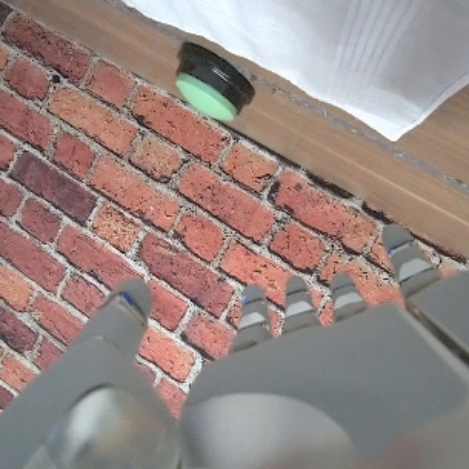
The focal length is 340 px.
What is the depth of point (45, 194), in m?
0.656
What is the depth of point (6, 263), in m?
0.673
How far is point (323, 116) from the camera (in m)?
0.316
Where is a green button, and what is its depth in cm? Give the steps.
Location: (203, 96)
Opposite edges: (177, 80), (233, 117)
Size in the image = sqrt((233 - 177)^2 + (117 - 80)^2) = 67 px
True size: about 6.6 cm
Depth = focal length * true size / size in the image = 340 * 6.6 / 67 = 33.5 cm
